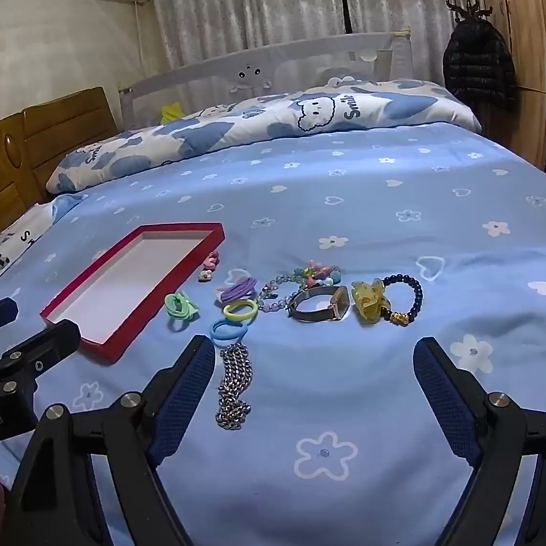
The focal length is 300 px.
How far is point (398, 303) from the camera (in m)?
0.301
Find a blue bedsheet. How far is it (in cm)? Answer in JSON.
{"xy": [341, 460], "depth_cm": 16.5}
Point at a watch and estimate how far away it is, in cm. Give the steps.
Location: (338, 303)
Opposite edges: (289, 305), (350, 301)
Apparent span = sqrt((350 - 289)^2 + (305 - 301)^2) = 61 px
True span: about 6.5 cm
Depth = focal length * true span / apparent span = 300 * 6.5 / 61 = 32.0 cm
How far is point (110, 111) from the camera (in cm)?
149.3
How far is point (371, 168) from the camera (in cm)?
70.5
